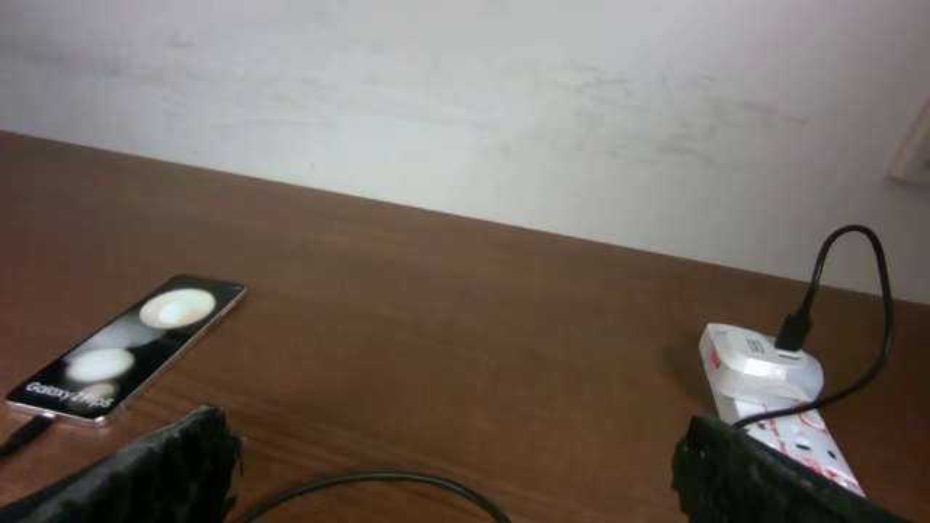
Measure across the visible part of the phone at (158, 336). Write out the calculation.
Actual span ≈ 16.5 cm
Endpoints: (51, 411), (235, 283)
Span in the image = √((235 - 51)² + (411 - 283)²) = 224 px
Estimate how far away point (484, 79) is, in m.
0.564
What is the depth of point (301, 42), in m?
0.593
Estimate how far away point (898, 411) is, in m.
0.383
